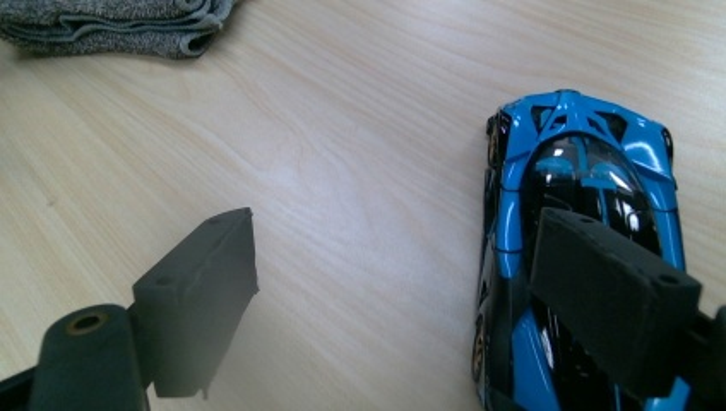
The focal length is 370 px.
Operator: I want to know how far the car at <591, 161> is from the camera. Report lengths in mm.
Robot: 142
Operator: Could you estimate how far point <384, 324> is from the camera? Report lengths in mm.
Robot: 147
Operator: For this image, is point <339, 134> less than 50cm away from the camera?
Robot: Yes
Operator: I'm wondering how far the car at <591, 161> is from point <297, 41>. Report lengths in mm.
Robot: 177
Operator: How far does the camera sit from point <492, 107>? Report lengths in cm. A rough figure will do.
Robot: 19
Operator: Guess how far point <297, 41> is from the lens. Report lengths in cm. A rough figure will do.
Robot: 23
